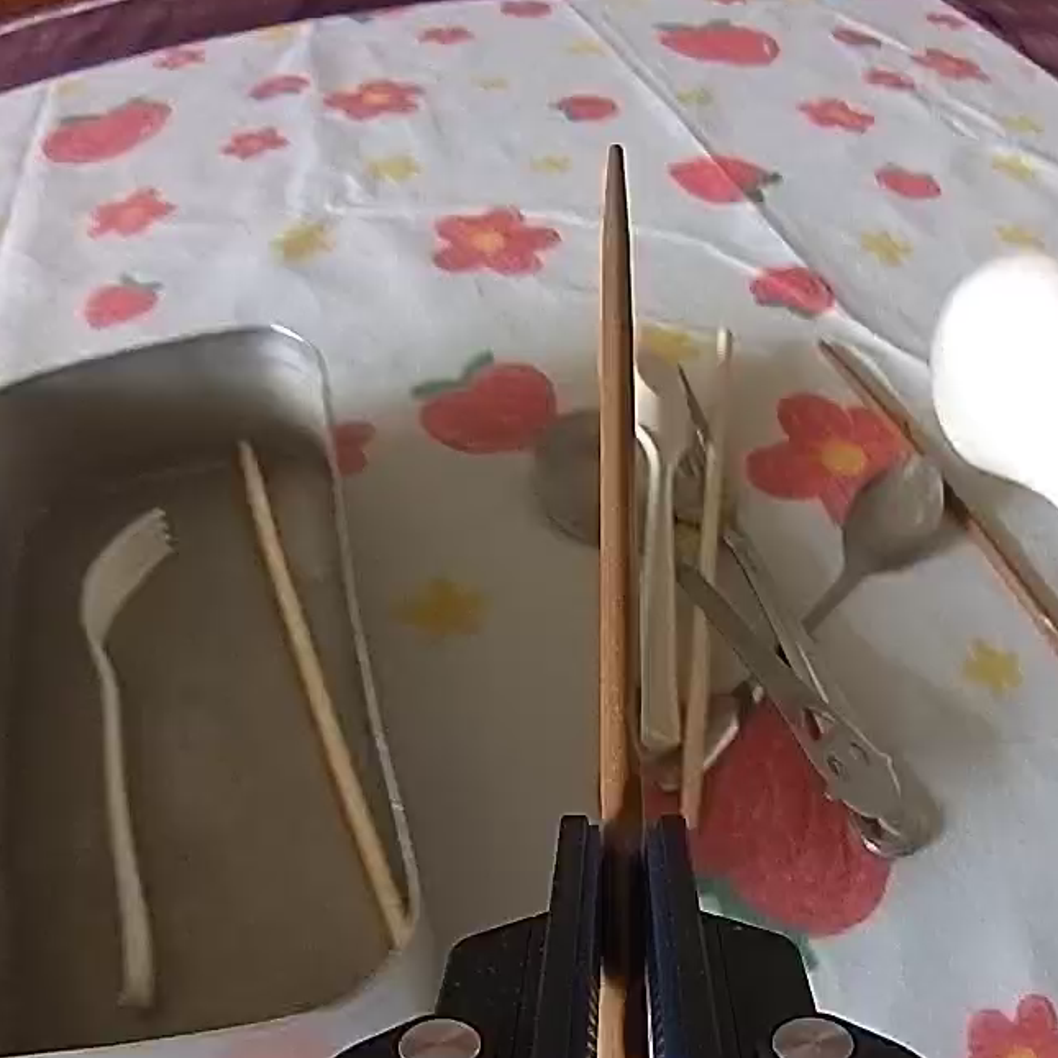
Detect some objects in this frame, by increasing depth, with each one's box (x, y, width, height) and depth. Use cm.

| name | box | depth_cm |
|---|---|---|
| metal scissors | [677, 390, 265, 468] | 26.3 |
| white plastic fork | [79, 508, 93, 501] | 28.3 |
| metal spoon | [802, 454, 158, 178] | 31.1 |

